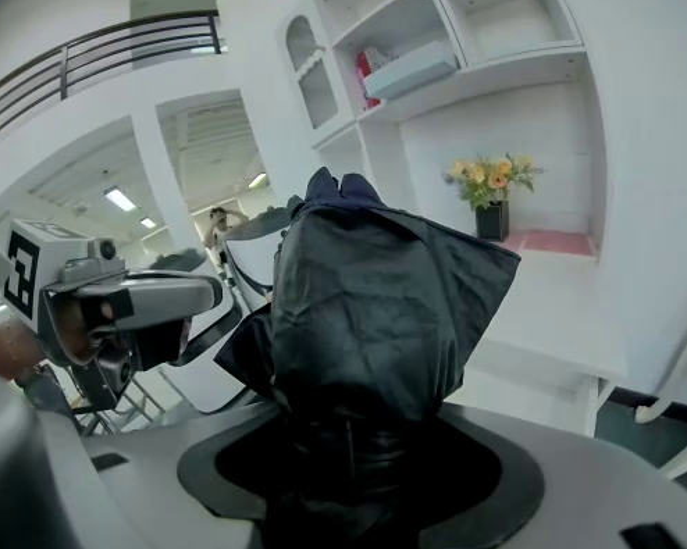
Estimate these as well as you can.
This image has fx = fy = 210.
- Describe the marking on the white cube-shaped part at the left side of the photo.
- Black-and-white square fiducial-style pattern
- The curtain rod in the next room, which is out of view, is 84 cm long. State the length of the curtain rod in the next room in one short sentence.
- The curtain rod is 84 cm long.
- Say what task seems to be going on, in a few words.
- Handling a dark folding umbrella
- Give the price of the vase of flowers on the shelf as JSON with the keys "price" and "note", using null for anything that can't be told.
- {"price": null, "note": "The price can't be told from the photo."}
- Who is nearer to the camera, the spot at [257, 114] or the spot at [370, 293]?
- The spot at [370, 293], I think.
